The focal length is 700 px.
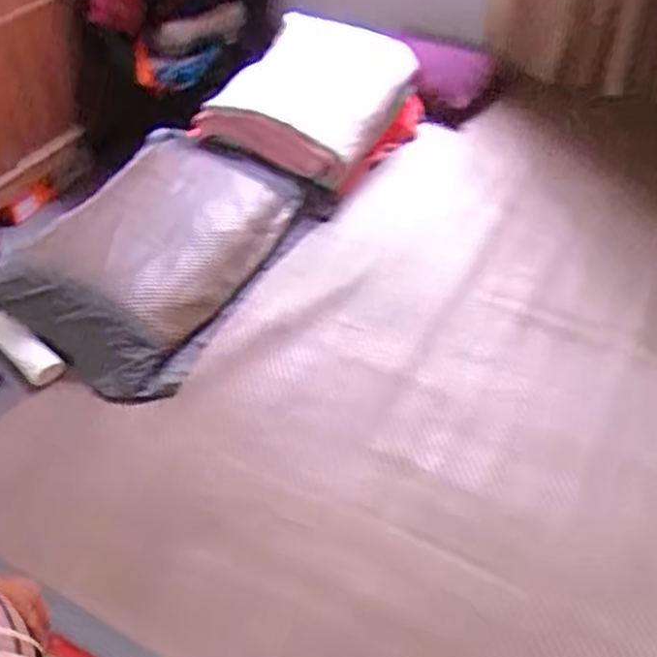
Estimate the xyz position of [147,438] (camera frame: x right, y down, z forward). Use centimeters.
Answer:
(-28.4, 17.3, 107.8)

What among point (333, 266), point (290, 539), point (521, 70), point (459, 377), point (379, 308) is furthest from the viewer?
point (521, 70)

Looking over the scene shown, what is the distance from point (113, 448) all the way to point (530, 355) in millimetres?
736

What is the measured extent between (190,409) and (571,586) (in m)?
0.63

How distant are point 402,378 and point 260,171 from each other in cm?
54.9

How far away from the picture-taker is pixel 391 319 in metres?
1.34

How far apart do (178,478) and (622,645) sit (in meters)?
0.64

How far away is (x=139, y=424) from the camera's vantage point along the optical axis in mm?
1091

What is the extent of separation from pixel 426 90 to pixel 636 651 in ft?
3.84

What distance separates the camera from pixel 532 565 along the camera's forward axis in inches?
36.78

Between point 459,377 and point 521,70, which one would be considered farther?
point 521,70

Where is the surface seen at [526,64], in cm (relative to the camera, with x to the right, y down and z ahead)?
(46.9, -62.5, 170.0)

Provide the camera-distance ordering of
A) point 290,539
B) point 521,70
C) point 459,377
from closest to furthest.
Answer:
point 290,539, point 459,377, point 521,70

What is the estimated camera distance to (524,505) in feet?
3.27

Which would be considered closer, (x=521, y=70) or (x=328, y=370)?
(x=328, y=370)

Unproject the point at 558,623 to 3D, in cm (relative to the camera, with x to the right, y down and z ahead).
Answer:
(29.1, 37.3, 87.4)

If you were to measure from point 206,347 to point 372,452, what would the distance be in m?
0.37

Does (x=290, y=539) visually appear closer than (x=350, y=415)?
Yes

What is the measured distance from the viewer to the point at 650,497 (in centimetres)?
99.0

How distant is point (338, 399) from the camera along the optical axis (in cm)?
117.7

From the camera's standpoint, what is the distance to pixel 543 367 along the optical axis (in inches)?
47.72

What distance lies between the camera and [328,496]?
102.3cm

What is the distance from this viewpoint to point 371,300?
1.37m
